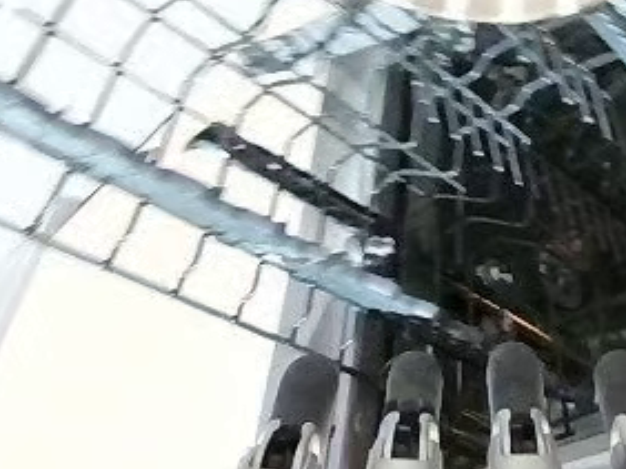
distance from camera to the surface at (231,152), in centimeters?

45.8

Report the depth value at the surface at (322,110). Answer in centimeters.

46.5

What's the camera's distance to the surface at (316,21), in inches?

15.7

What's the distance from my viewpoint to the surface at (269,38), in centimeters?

41.9

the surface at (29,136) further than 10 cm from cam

yes

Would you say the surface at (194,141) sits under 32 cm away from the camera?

no

